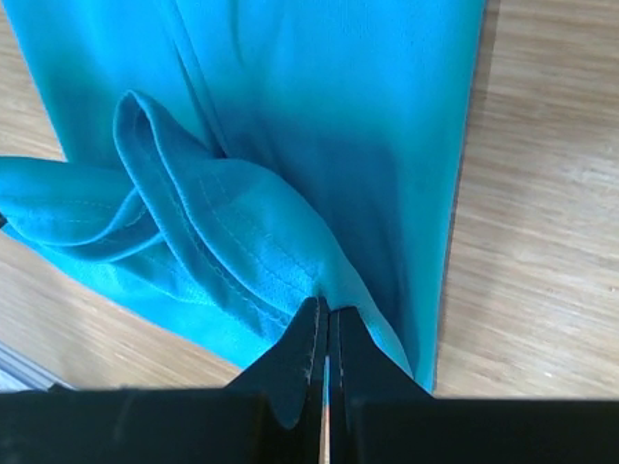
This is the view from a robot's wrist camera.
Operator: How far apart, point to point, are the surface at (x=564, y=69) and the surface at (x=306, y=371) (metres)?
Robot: About 0.108 m, straight-line.
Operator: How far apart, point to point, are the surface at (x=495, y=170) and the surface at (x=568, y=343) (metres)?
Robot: About 0.073 m, straight-line.
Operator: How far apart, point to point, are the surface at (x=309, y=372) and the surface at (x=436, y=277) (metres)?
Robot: About 0.119 m, straight-line.
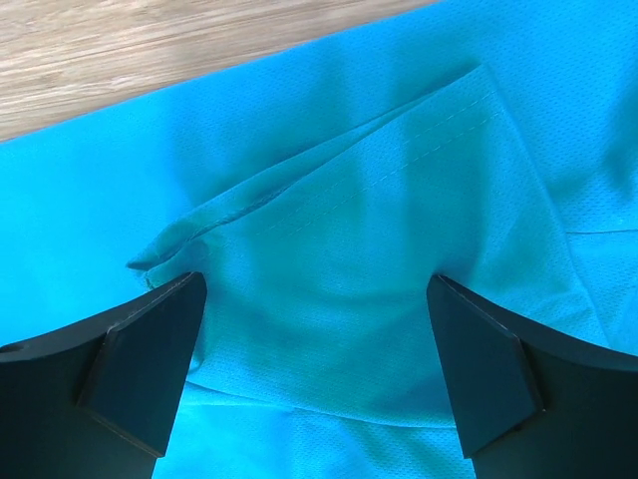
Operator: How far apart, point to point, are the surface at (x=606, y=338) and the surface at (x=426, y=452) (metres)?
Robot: About 0.080 m, straight-line.
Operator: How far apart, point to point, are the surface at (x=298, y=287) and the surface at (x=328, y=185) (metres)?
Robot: About 0.042 m, straight-line.
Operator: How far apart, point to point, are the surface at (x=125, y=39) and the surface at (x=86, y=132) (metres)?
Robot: About 0.043 m, straight-line.
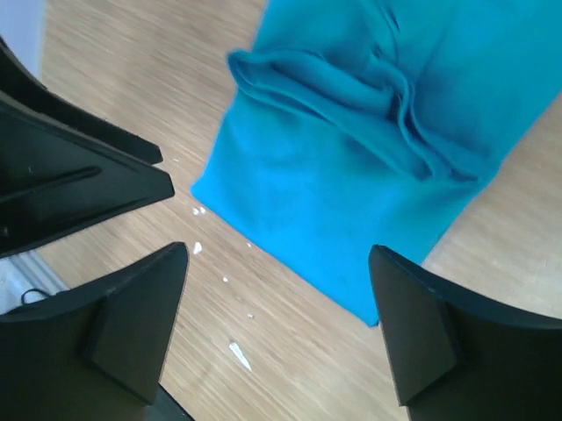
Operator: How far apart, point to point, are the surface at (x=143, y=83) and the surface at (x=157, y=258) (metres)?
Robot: About 0.316 m, straight-line.
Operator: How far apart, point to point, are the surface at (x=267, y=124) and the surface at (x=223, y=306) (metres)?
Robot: About 0.204 m, straight-line.
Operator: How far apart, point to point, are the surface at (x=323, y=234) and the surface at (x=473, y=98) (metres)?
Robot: About 0.136 m, straight-line.
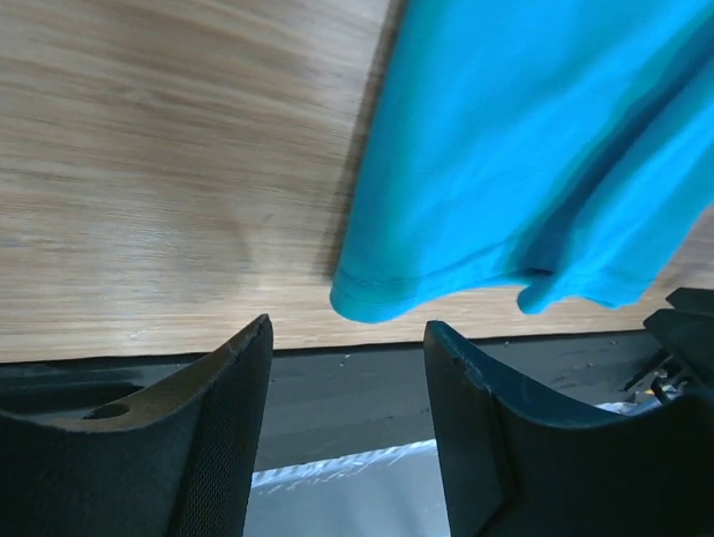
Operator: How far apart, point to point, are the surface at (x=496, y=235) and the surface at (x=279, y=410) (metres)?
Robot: About 0.130 m, straight-line.
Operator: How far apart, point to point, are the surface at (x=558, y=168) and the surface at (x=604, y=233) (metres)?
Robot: About 0.038 m, straight-line.
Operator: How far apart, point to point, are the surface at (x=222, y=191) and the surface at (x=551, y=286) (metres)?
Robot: About 0.146 m, straight-line.
